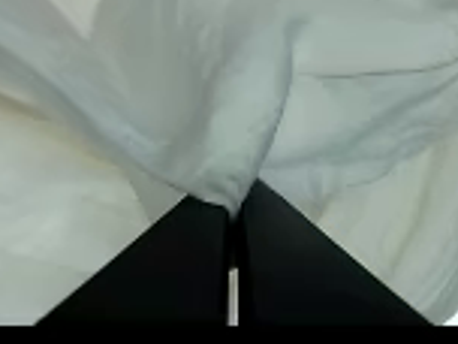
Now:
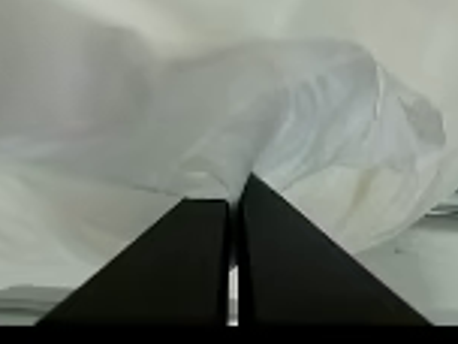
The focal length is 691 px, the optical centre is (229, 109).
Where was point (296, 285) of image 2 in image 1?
on the gripper
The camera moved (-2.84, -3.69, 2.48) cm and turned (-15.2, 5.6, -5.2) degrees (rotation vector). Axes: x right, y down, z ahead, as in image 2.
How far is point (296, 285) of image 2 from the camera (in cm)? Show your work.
Match in image 1: it moves with the camera, so can't triangulate
Depth ≈ 11.1 cm
